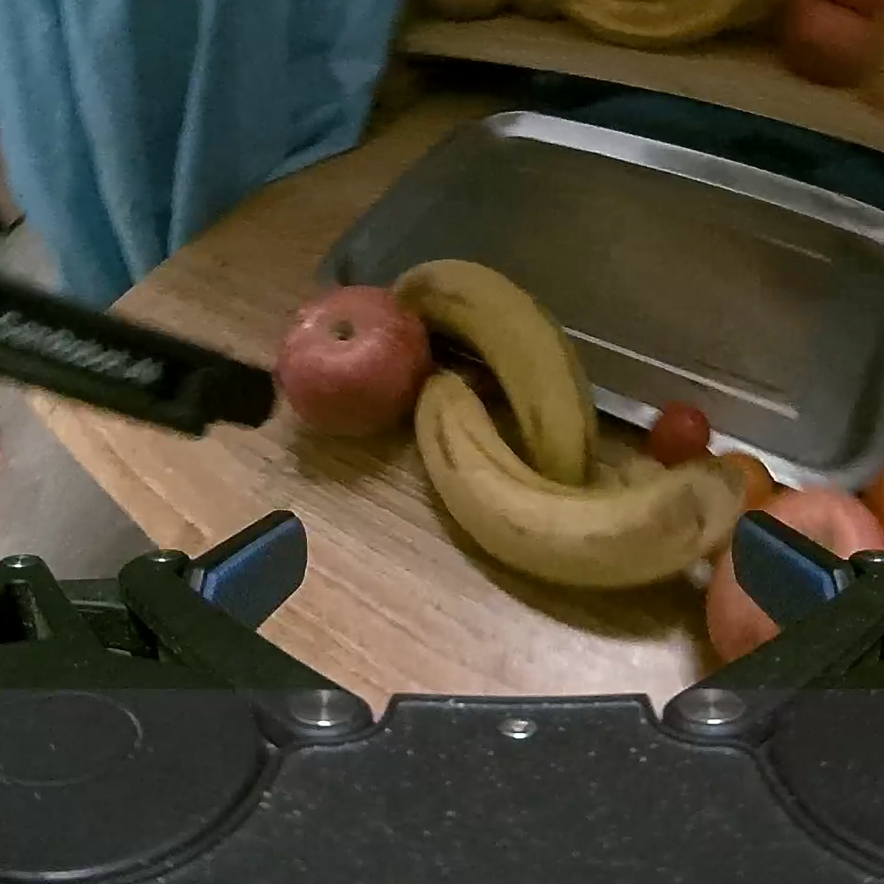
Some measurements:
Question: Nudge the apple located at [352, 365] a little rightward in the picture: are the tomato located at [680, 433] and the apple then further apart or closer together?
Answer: Closer together

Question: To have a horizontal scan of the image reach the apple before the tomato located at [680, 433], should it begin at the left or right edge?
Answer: Left

